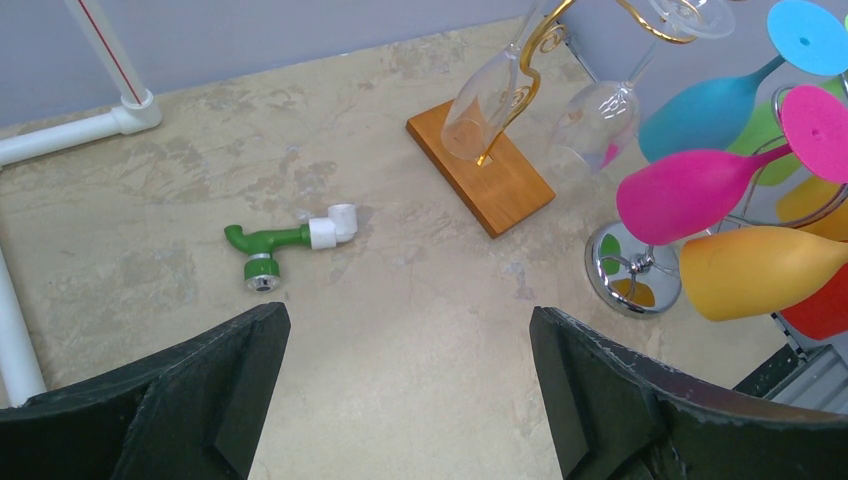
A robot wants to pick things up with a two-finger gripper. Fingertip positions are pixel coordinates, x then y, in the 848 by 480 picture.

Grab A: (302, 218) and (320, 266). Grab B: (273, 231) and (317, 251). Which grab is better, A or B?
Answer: A

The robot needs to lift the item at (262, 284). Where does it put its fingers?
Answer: [[287, 220], [301, 262]]

